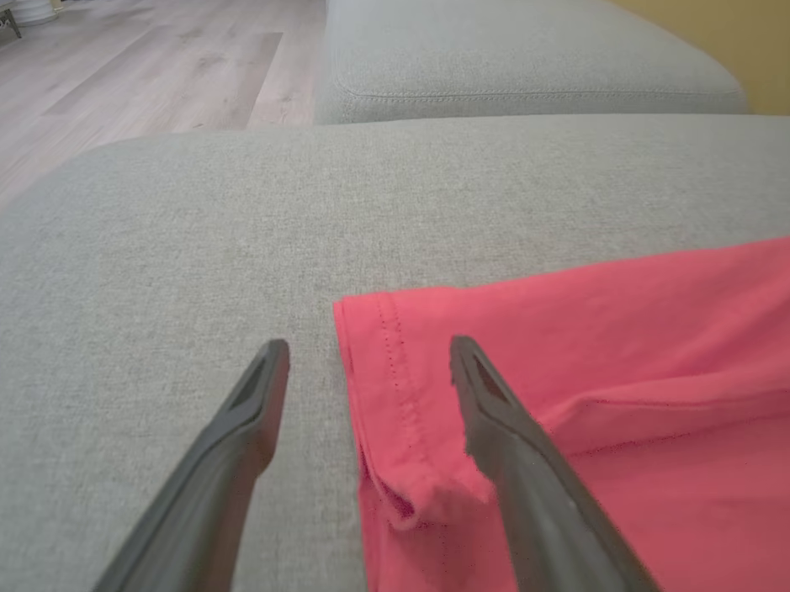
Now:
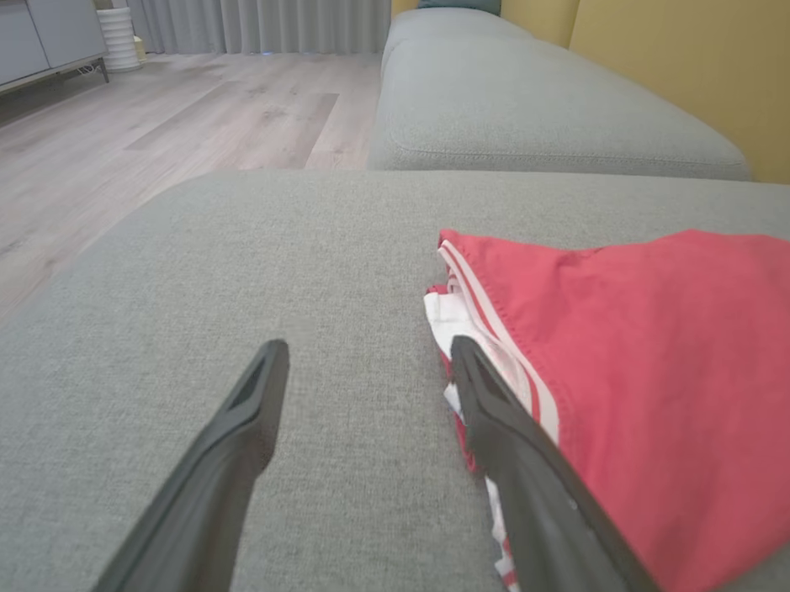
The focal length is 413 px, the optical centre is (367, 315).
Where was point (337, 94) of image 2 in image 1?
[281, 33]
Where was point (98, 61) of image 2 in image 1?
[6, 14]
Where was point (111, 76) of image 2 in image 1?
[23, 30]
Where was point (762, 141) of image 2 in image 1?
[758, 64]
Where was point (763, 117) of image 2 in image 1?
[759, 36]
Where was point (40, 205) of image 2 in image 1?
out of view
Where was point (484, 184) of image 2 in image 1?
[454, 138]
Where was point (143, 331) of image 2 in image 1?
out of view
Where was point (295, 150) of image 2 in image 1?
[238, 101]
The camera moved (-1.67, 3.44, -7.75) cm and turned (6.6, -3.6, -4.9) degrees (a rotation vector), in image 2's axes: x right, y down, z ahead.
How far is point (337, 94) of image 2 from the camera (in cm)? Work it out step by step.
In image 1: (281, 33)
Lens distortion: small
With the camera's turn undone = (281, 33) rotated by (-6.6, 3.6, 4.9) degrees = (333, 95)
Parallax in x = 333 − 337 = -4 px, too small to triangulate
Depth by eye ≈ 218.5 cm
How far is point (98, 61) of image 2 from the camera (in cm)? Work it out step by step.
In image 1: (6, 14)
Lens distortion: too large to triangulate
Depth by eye ≈ 251.1 cm
